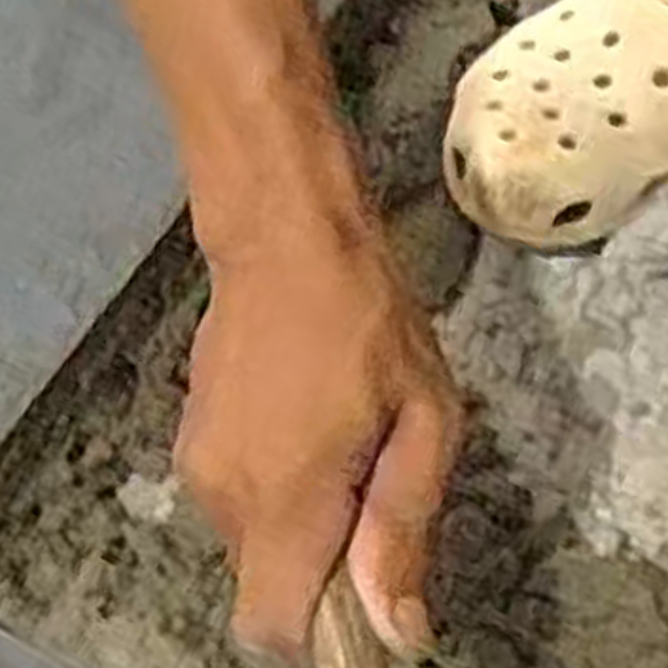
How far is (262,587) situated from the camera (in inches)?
13.82

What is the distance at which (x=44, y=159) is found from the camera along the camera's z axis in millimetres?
539

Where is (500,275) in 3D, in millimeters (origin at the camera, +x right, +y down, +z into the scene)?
(70, -24, 561)

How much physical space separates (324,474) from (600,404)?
0.673 ft

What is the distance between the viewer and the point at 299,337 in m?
0.371

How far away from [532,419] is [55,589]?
193mm

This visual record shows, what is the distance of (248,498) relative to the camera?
0.353 meters

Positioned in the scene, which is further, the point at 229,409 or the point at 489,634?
the point at 489,634

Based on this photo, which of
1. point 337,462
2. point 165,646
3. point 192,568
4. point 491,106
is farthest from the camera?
point 491,106

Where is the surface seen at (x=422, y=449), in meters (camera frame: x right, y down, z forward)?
(0.024, 0.032, 0.367)

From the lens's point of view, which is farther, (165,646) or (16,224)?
(16,224)

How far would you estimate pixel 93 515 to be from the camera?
1.650 ft

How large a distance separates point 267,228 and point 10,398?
0.148m

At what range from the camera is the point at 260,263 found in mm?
384

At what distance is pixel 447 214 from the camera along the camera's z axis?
57.4 cm

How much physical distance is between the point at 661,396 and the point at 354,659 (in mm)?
236

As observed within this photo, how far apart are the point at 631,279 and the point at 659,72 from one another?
0.083m

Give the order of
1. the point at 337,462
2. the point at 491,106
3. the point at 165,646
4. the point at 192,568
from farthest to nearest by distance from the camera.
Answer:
the point at 491,106 → the point at 192,568 → the point at 165,646 → the point at 337,462

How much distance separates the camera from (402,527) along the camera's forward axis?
36.0cm

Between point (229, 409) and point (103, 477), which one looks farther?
point (103, 477)

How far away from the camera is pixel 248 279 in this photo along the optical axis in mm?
386

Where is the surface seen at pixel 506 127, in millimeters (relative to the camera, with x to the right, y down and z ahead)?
(69, -82, 537)

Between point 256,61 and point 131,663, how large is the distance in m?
0.196
